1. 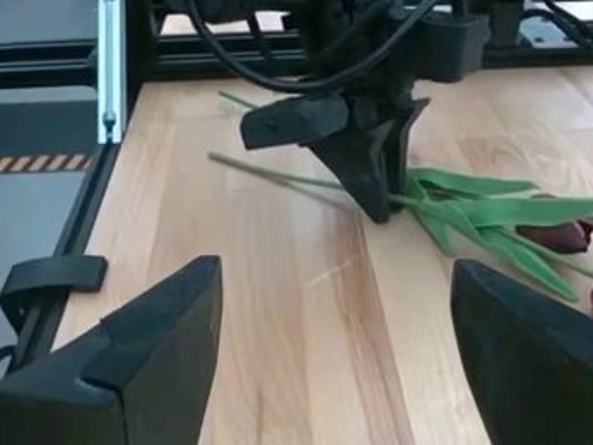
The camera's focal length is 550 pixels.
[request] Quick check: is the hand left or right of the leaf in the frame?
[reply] Left.
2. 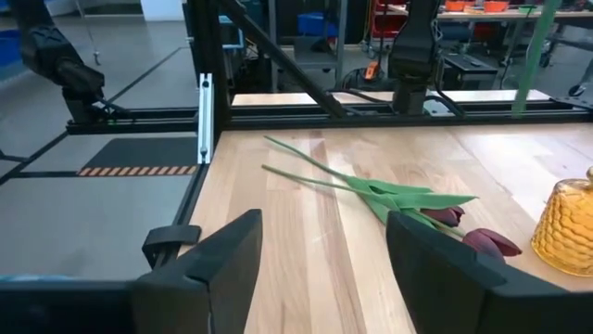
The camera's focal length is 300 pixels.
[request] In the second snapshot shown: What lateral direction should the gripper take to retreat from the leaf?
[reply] Left.
